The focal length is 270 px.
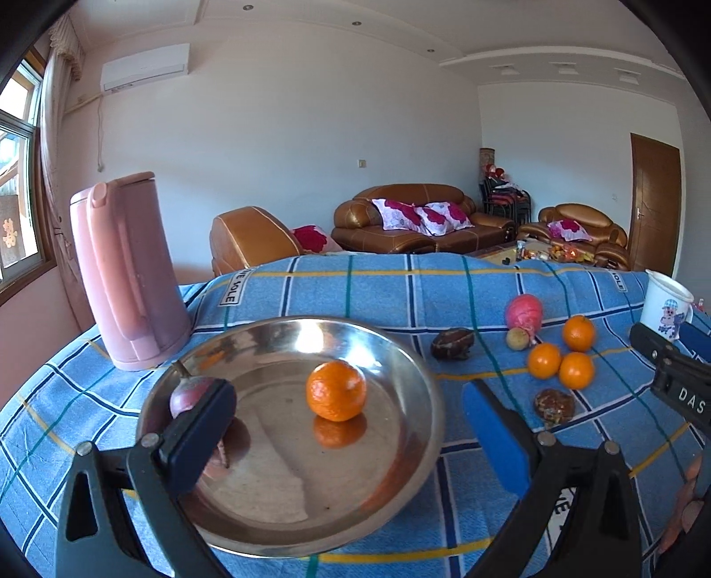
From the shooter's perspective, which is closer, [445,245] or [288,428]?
[288,428]

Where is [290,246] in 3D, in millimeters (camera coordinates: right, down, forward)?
(-256, -262, 1193)

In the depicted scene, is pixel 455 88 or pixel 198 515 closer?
pixel 198 515

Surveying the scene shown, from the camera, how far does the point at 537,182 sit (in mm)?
3029

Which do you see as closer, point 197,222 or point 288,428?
point 288,428

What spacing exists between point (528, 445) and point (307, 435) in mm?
167

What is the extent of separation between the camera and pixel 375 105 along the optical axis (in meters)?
2.451

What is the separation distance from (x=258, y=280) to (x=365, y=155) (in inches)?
108.70

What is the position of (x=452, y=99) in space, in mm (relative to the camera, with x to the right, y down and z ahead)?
(1551, -3036, 2966)

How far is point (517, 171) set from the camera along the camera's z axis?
325.3 centimetres

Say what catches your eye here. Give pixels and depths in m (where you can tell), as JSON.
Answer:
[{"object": "pink kettle", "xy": [129, 276]}, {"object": "purple-red fruit", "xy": [189, 393], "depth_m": 0.170}, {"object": "steel plate", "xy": [391, 449], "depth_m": 0.173}]

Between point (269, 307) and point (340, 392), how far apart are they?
183 millimetres

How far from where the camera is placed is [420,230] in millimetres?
2332

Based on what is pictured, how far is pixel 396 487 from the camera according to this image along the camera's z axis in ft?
0.431

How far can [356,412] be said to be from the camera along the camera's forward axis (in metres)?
0.192

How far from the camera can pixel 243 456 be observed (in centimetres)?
17.1

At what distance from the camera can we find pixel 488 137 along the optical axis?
11.288 ft

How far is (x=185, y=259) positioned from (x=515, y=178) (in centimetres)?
451.6
